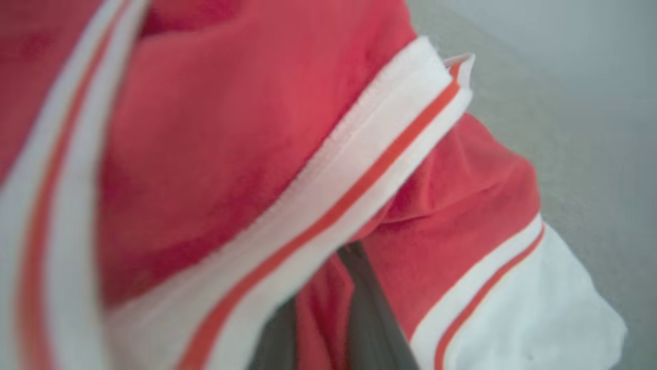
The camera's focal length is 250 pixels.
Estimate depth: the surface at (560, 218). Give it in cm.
Depth: 17.3 cm.
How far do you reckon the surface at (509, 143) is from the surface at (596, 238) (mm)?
107 mm or so.
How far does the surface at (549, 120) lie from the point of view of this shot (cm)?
About 20.6 cm.
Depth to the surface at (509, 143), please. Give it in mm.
Roughly 177 mm from the viewpoint.
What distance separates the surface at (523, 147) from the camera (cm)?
Around 18.1 cm.
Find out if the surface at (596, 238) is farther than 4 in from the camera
yes
